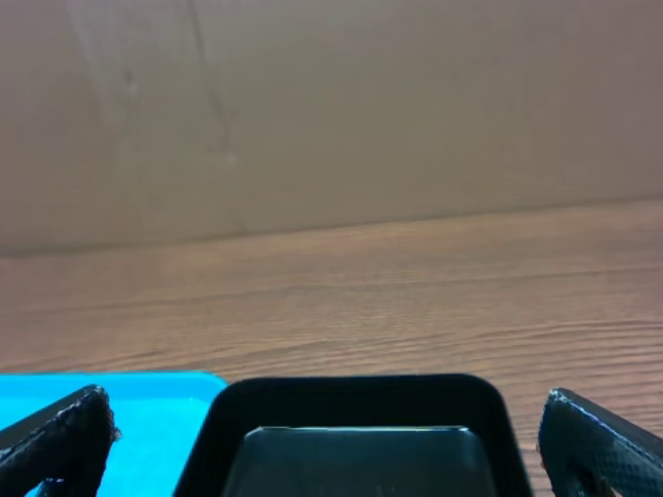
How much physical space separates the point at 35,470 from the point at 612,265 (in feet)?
1.721

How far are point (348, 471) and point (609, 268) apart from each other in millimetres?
351

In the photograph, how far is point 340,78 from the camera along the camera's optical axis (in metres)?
0.541

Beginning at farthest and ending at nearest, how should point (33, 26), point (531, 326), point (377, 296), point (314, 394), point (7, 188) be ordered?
1. point (7, 188)
2. point (33, 26)
3. point (377, 296)
4. point (531, 326)
5. point (314, 394)

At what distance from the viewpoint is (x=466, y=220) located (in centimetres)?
61.1

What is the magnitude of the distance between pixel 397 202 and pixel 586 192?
9.78 inches

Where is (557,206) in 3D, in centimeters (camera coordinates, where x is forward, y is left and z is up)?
(60.6, -30.4, 5.7)

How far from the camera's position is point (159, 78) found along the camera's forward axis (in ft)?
1.804

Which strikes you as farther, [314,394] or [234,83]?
[234,83]

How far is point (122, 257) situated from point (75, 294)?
101mm

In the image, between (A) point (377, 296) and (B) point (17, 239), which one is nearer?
(A) point (377, 296)

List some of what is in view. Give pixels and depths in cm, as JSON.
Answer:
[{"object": "plain brown board", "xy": [299, 112], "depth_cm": 56.3}]

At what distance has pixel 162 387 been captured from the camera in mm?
365

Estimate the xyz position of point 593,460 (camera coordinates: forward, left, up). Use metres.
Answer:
(0.077, -0.045, -0.036)

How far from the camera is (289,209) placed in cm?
62.5

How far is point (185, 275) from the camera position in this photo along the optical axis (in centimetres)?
56.6

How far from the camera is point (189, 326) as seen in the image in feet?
1.511

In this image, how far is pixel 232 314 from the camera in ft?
1.551
